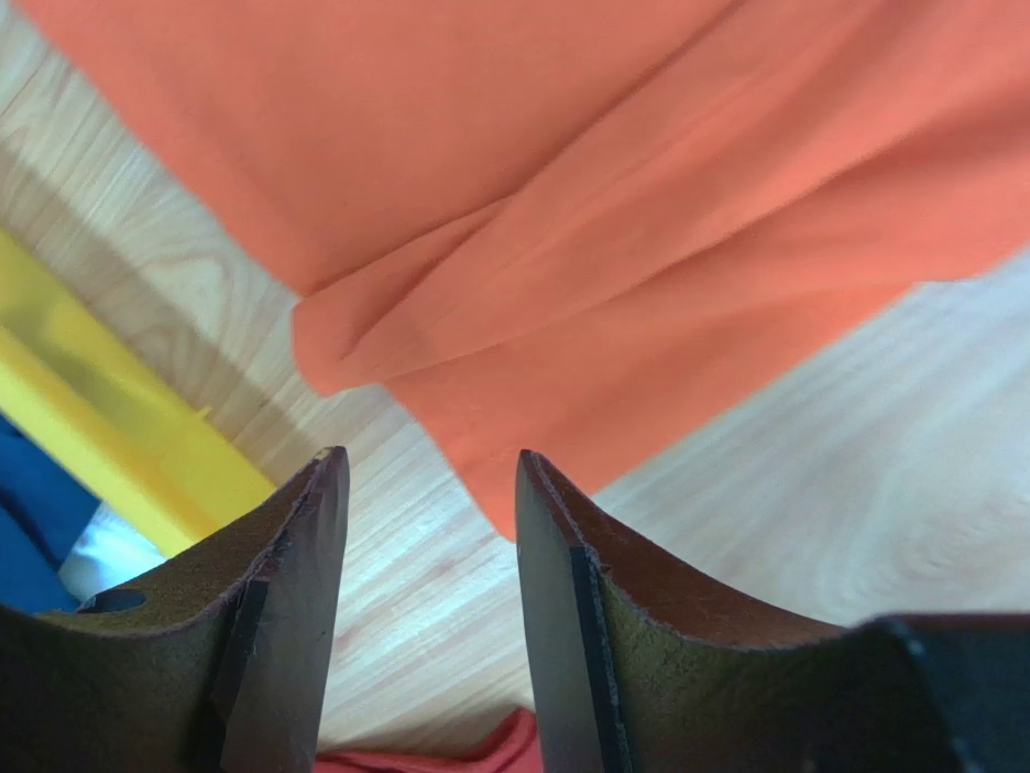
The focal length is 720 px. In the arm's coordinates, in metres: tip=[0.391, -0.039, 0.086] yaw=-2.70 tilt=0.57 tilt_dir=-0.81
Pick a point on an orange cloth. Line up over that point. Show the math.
Orange cloth: pixel (589, 187)
Where the gripper would land: (483, 362)
Error right in the image ≈ 0.027 m
Error up in the image ≈ 0.053 m
Image right, in the arm's axes = (cos(yaw), sin(yaw)) = (cos(-2.70), sin(-2.70)) = (-0.904, -0.427)
Image up, in the arm's axes = (-sin(yaw), cos(yaw)) = (0.427, -0.904)
Move = error right · image right + error up · image up = 0.027 · (-0.904, -0.427) + 0.053 · (0.427, -0.904) = (-0.002, -0.059) m
Target = tip + move = (0.391, -0.039) + (-0.002, -0.059) = (0.389, -0.098) m
Distance to move = √((-0.002)² + (-0.059)²) = 0.059 m
Lined up to begin with (within 0.02 m)? 0.059 ≥ 0.02, so no
